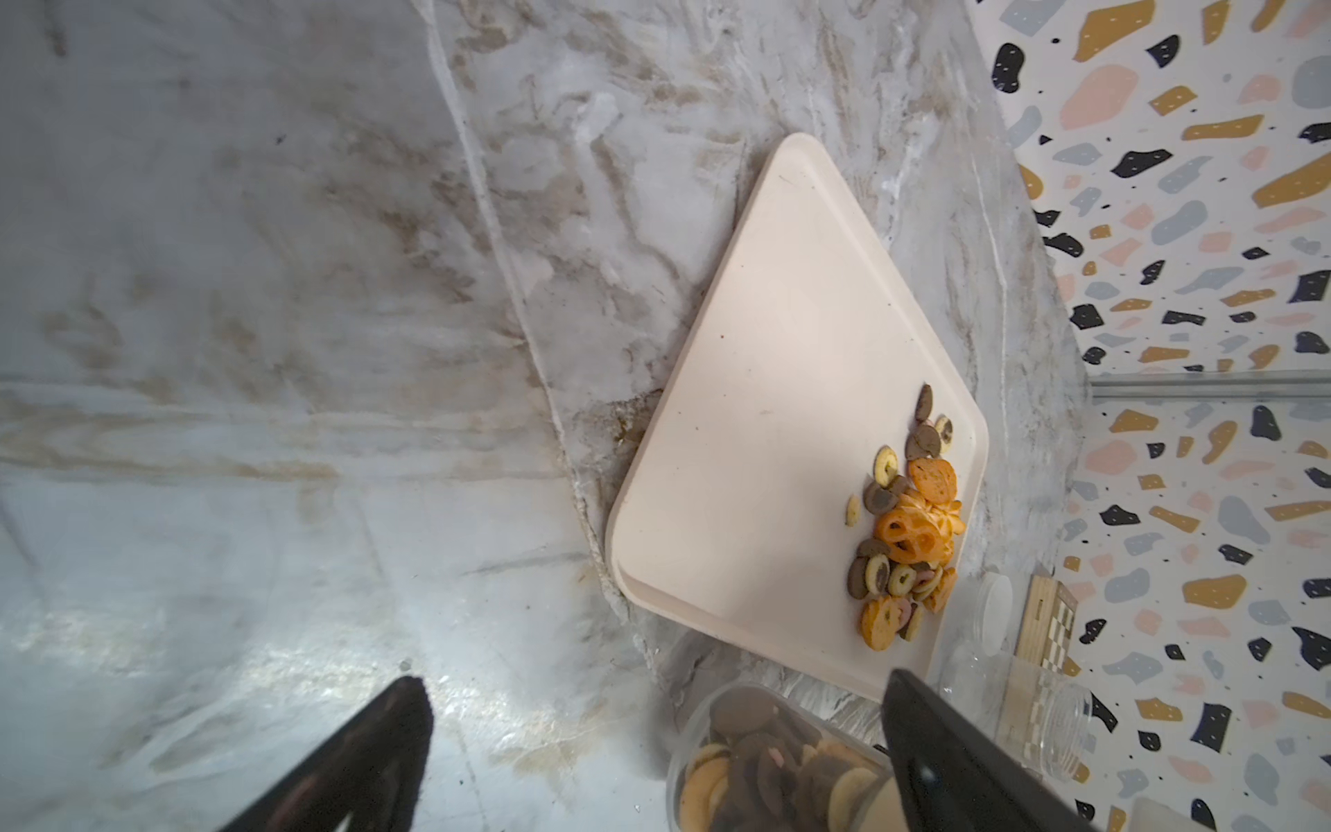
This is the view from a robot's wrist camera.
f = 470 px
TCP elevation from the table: 12 centimeters.
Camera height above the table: 19 centimeters.
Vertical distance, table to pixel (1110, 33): 7 centimeters.
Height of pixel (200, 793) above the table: 0 centimeters.
